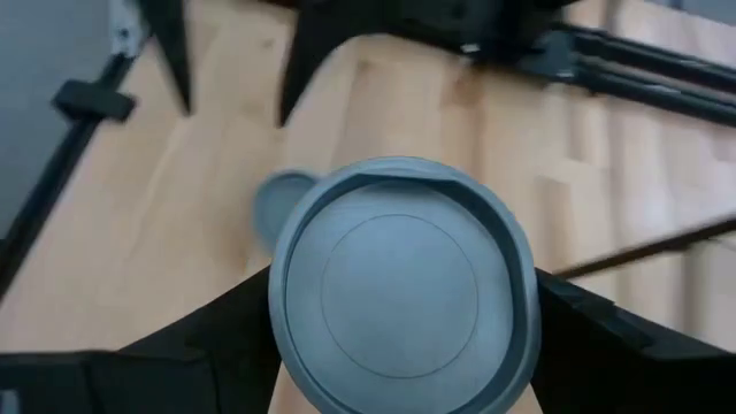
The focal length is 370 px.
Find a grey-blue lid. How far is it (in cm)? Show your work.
Pixel: (403, 294)
Edge pixels: (270, 285), (535, 285)
Span in pixels = 535 - 270 = 265 px
Real span ~ 6.1 cm
Distance from the camera = focal length * real span / span in pixels = 370 * 6.1 / 265 = 8.5 cm
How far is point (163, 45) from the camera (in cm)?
16.5
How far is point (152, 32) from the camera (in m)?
0.16
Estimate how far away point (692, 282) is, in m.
0.34
